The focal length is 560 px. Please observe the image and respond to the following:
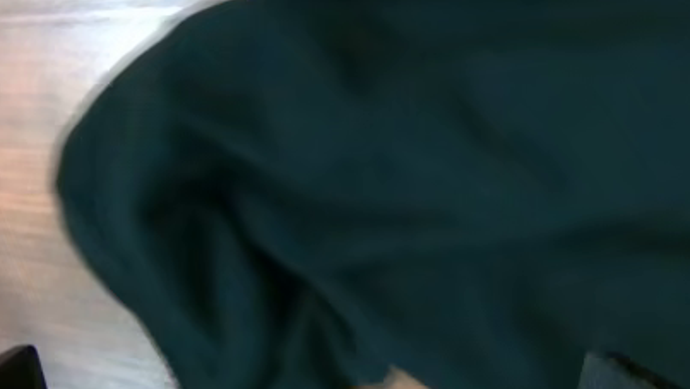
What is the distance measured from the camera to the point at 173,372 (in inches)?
9.13

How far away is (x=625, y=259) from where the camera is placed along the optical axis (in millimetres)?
203

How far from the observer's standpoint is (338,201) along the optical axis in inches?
8.66

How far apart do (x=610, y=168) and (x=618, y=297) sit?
1.83 inches

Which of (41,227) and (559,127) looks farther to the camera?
(41,227)

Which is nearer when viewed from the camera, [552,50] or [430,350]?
[552,50]

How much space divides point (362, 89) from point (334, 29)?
0.027 m

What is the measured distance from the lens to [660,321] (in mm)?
202

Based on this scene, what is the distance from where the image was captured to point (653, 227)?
19.9cm

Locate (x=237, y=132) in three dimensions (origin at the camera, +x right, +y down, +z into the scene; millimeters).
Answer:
(-42, -24, 214)

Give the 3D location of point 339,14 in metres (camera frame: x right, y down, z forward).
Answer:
(-0.002, -0.071, 0.215)

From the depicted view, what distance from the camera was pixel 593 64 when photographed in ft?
0.645

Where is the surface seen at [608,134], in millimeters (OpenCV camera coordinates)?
(93, -21, 198)

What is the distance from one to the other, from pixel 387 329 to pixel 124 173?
0.119 metres

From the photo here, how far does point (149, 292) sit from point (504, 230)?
0.141m

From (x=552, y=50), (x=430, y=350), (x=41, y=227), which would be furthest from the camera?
(x=41, y=227)

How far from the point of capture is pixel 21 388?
86 mm

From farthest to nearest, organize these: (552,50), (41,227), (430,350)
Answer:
1. (41,227)
2. (430,350)
3. (552,50)

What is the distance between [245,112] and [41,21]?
0.123 meters

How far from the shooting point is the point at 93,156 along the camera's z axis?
0.233 metres

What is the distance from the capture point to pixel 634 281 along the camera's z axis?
20.3cm

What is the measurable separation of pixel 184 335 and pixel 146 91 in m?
0.097

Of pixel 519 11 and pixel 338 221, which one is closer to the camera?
pixel 519 11
